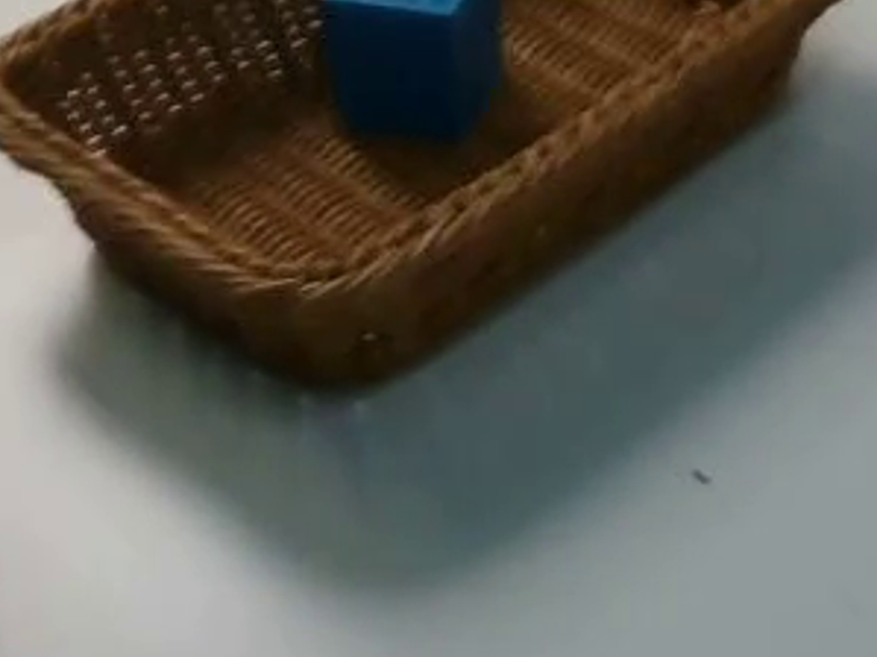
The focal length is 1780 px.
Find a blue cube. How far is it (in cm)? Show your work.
Position in the image: (415, 4)
Edges: (327, 33), (500, 33)
Span in pixels = 500 - 327 = 173 px
Actual span ≈ 6.4 cm
Depth = focal length × actual span / span in pixels = 1780 × 6.4 / 173 = 65.8 cm
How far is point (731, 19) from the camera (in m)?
0.615
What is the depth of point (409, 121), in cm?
66.2
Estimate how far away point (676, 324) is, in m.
0.606
